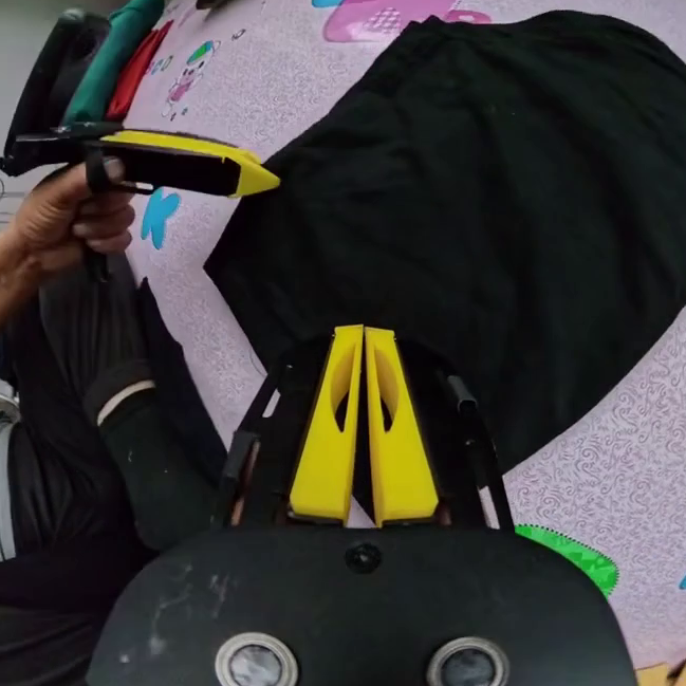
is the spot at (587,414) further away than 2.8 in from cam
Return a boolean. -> true
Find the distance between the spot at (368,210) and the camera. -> From the lens, the spot at (368,210) is about 21.5 cm away.
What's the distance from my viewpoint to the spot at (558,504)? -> The camera is separated from the spot at (558,504) by 17.4 cm.
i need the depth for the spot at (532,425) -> The spot at (532,425) sits 17.7 cm from the camera.
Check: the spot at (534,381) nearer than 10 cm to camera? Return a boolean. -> false
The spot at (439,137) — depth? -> Seen from the camera, the spot at (439,137) lies at a depth of 18.5 cm.
